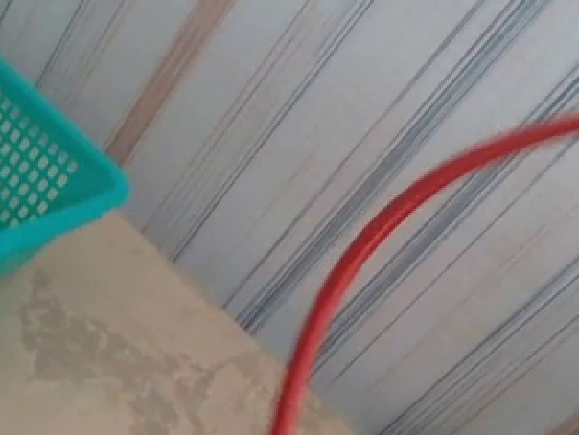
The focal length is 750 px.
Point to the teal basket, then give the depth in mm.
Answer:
[23, 152], 573 mm

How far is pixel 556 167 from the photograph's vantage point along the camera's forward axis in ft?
2.212

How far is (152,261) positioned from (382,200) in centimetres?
22.6

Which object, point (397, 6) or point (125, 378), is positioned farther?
point (397, 6)

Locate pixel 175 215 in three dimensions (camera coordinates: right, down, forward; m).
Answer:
(-0.122, -0.001, 0.793)

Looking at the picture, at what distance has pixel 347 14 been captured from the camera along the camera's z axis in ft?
2.297

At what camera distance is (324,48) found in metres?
0.712

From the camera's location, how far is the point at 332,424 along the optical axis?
0.690 meters

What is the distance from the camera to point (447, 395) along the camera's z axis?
74.4cm

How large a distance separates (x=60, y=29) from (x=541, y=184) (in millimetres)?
502

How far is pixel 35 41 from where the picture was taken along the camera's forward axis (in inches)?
31.50

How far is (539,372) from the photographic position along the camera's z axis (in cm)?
71.3

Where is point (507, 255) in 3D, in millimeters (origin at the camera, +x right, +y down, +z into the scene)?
(196, 36, 701)

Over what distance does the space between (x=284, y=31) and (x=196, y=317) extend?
27.9 cm

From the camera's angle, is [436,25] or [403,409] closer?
[436,25]

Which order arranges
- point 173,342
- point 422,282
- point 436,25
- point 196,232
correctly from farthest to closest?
point 196,232
point 422,282
point 436,25
point 173,342

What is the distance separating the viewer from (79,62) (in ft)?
2.592

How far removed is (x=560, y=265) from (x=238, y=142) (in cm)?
32.2
